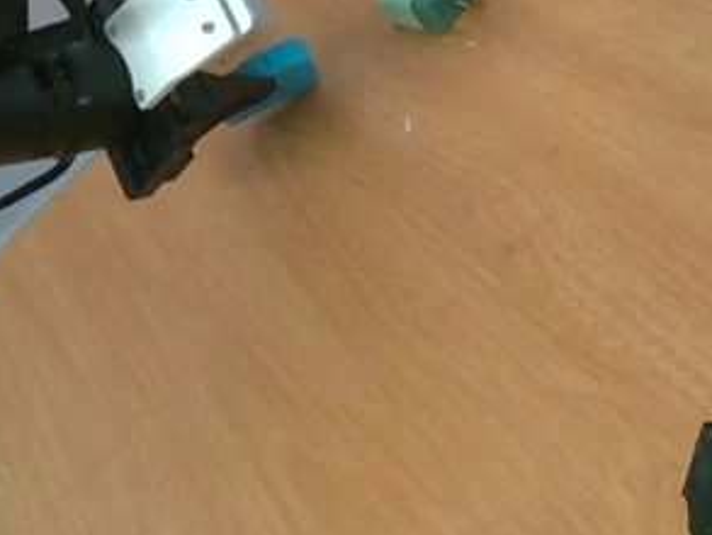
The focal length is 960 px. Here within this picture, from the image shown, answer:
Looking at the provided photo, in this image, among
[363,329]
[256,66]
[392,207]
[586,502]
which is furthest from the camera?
[256,66]

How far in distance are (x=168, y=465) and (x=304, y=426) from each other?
0.079 meters

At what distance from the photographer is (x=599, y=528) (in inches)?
14.94

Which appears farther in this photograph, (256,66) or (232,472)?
(256,66)

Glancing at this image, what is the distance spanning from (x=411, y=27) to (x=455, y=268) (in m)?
0.178

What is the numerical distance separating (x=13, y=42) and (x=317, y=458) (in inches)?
9.35

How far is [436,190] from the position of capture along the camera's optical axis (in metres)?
0.501

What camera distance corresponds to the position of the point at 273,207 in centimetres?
55.1

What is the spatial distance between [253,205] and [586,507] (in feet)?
0.853

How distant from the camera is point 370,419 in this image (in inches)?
17.69

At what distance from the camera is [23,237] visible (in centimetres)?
65.8

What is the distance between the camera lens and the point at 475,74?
1.738 feet

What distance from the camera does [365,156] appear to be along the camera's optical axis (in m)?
0.538

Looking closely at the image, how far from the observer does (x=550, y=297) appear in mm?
438

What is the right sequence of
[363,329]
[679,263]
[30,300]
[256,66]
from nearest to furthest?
[679,263]
[363,329]
[256,66]
[30,300]

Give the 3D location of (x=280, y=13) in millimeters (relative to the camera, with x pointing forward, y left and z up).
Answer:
(650, 52, 176)

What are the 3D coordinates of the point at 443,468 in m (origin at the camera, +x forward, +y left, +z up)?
(0.421, -0.035, -0.083)

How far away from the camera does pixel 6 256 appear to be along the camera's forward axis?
25.79 inches

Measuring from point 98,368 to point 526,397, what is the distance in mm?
255

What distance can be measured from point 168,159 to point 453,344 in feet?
0.532

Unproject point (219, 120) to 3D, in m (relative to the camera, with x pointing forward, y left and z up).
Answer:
(0.493, 0.071, 0.077)

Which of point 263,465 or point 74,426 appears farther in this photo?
point 74,426

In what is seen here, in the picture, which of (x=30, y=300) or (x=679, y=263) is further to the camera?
(x=30, y=300)
